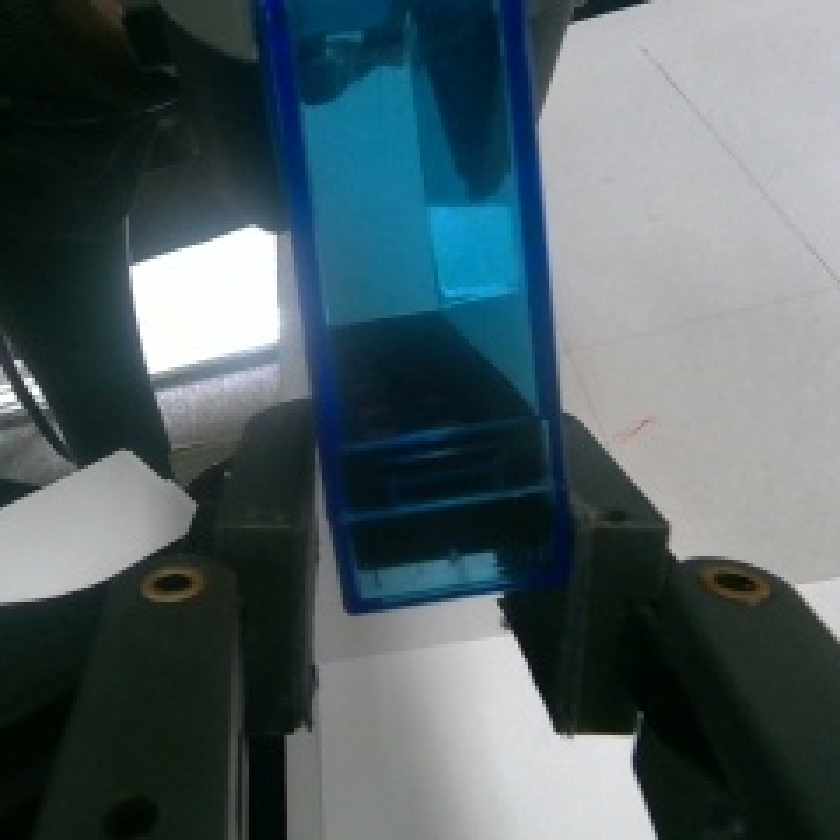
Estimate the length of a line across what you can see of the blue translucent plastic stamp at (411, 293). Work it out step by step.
Actual size ~ 2.6 cm
Opposite edges: (301, 307), (548, 276)
Size in the image = sqrt((548 - 301)**2 + (307 - 276)**2) = 249 px
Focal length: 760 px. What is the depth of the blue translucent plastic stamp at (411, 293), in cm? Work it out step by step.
Depth = focal length * actual size / size in the image = 760 * 2.6 / 249 = 7.9 cm
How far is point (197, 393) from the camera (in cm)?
129.9
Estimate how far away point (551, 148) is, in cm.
34.5
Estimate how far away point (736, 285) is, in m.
0.265
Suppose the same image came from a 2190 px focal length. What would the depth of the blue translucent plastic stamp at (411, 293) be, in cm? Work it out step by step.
Depth = focal length * actual size / size in the image = 2190 * 2.6 / 249 = 22.9 cm
